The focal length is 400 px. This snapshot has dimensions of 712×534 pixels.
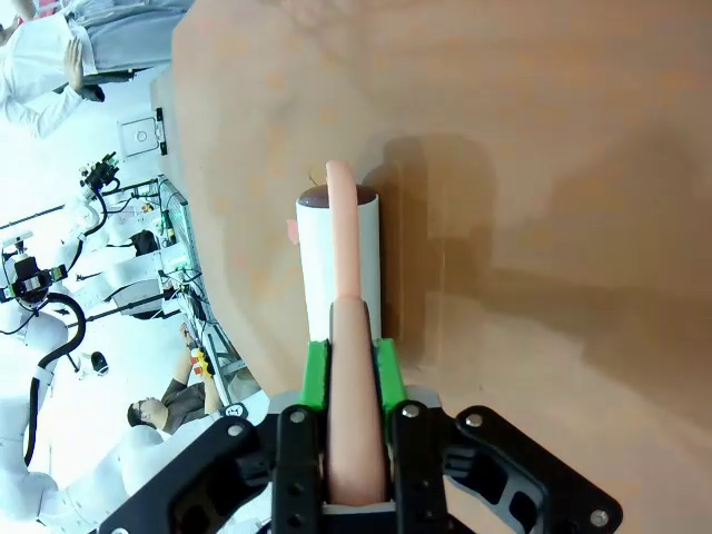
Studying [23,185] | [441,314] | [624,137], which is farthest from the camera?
[23,185]

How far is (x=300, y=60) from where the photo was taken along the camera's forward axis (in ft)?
0.805

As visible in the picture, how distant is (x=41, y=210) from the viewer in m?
2.426

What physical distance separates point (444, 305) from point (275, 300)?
0.862 ft

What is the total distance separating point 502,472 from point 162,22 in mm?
1533

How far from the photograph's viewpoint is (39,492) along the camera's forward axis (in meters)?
0.583

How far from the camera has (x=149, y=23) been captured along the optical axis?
1070 millimetres

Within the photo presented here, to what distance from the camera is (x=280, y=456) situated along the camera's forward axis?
3.93 inches

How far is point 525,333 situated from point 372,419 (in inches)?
2.87

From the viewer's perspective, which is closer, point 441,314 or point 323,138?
point 441,314

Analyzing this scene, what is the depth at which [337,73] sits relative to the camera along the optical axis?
8.43 inches

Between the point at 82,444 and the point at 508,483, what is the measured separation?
3.837 m

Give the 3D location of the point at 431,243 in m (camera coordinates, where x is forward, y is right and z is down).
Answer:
(0.184, 0.034, -0.014)

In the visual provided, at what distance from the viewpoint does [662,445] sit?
10.0 centimetres

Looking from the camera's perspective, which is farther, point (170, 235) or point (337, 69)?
point (170, 235)

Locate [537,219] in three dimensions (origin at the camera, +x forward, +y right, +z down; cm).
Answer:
(13.1, 6.3, -1.9)

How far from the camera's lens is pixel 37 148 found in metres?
2.211

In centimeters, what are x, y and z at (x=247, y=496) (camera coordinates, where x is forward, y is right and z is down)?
(10.7, -3.3, 6.7)

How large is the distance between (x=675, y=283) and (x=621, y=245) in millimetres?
21

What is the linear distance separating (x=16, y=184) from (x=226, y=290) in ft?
9.561

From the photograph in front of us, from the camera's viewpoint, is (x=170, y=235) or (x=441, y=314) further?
(x=170, y=235)

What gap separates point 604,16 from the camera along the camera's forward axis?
0.084 m

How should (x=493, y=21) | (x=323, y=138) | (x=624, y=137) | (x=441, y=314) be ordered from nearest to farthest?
(x=624, y=137) < (x=493, y=21) < (x=441, y=314) < (x=323, y=138)
